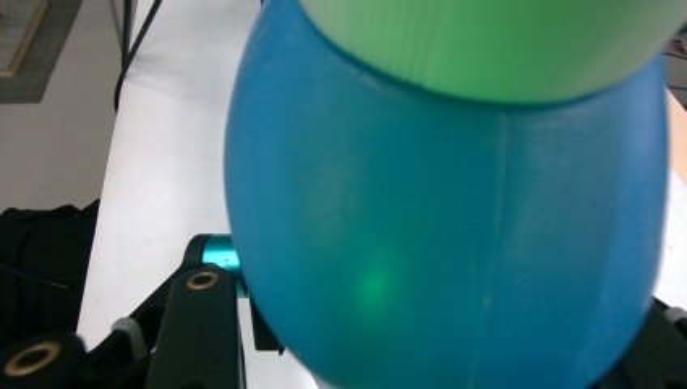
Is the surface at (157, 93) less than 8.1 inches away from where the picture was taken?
no
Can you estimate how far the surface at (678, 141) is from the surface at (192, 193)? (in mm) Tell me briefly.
Straight-line distance, the surface at (192, 193) to the surface at (678, 141): 469 millimetres.
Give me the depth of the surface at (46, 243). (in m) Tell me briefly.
Looking through the camera, the surface at (46, 243) is about 0.327 metres away.
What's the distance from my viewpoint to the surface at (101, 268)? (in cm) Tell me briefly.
The camera is separated from the surface at (101, 268) by 25.2 centimetres.
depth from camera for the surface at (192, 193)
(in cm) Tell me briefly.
In camera coordinates, the surface at (192, 193) has a depth of 28.3 centimetres.
